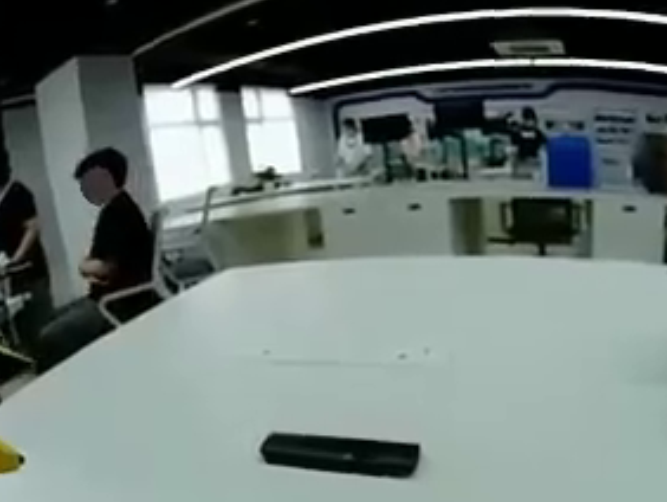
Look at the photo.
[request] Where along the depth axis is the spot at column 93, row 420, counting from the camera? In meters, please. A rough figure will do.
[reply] 0.60 meters
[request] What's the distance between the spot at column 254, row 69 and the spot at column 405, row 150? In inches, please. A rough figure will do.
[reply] 81 inches
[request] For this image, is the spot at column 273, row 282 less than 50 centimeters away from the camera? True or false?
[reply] false
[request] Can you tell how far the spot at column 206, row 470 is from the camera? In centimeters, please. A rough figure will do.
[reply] 44 centimeters
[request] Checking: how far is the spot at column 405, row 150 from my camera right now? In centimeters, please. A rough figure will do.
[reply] 536 centimeters
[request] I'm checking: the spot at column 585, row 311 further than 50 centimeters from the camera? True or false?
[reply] true
